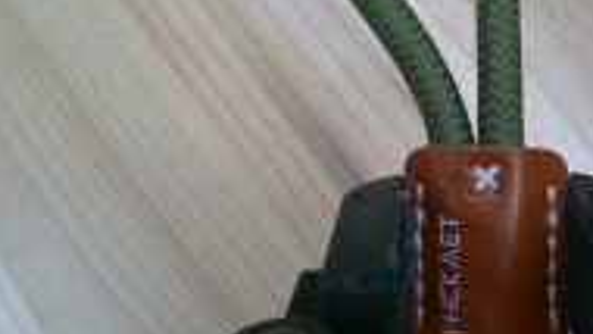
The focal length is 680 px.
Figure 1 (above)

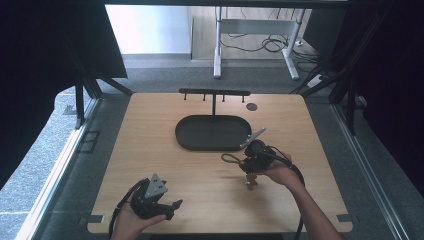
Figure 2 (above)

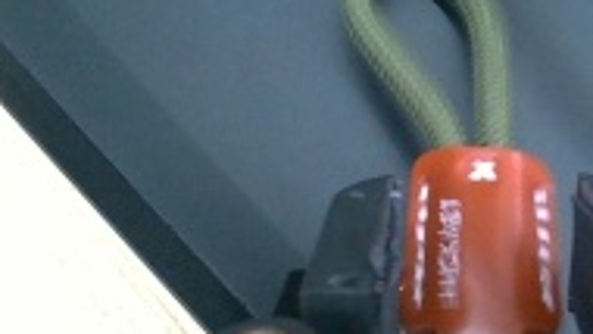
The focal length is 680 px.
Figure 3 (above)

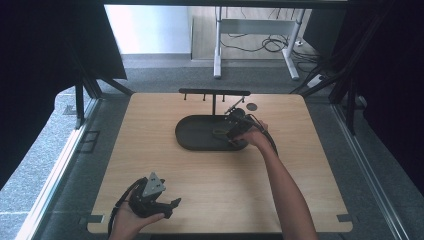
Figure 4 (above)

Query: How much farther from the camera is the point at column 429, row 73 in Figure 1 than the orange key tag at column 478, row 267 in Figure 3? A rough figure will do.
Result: 0.02 metres
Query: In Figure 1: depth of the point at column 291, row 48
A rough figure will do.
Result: 0.19 metres
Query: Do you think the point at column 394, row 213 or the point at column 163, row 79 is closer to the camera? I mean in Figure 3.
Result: The point at column 394, row 213
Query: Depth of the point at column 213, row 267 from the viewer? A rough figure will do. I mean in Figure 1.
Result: 0.19 metres
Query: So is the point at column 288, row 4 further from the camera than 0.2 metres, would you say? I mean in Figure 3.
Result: No
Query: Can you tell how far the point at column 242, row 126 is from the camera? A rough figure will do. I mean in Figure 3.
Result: 0.17 metres
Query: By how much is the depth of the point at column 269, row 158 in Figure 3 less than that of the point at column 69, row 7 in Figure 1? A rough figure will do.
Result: 0.05 metres
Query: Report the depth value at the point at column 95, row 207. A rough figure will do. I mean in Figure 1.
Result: 0.20 metres
